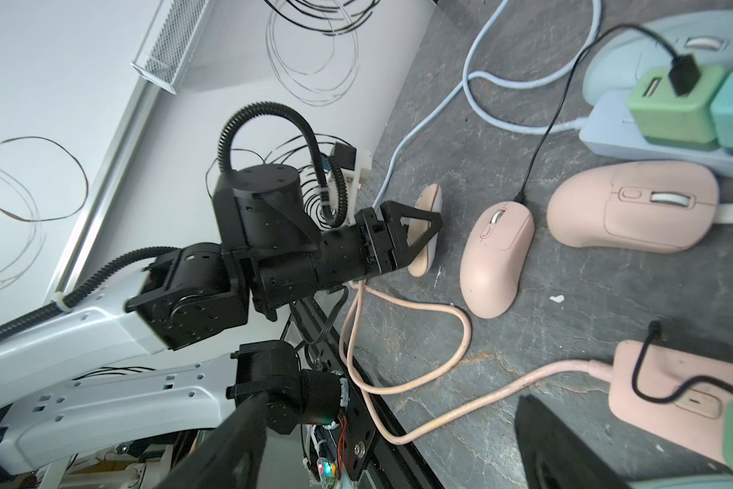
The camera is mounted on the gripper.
Prompt: so is the green charger located at (675, 121) left of the tool tip or what
[A] Yes [B] No
Response: B

Prompt: Which is closer to the end-of-arm tool, the black plug located at (684, 74) or the pink power strip located at (687, 422)?
[A] the pink power strip [B] the black plug
Response: A

Prompt: Forward gap along the gripper's axis between gripper tips and the green charger located at (675, 121)?
[A] 0.50 metres [B] 0.13 metres [C] 0.25 metres
Response: B

Prompt: What up/down adjustment of the end effector, in its own frame, centers it on the green charger located at (675, 121)?
[A] down 0.06 metres [B] up 0.06 metres
Response: B

